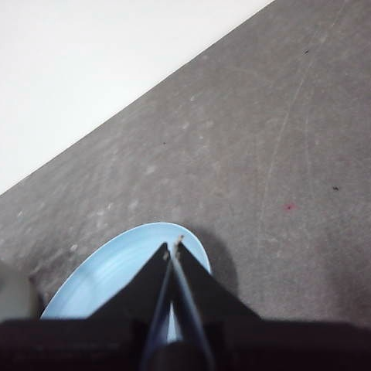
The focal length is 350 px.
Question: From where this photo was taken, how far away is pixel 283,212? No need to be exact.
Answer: 28cm

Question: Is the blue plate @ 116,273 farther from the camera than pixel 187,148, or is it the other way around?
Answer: pixel 187,148

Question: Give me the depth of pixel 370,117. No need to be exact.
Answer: 30cm

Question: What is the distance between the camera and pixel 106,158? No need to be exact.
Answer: 62cm

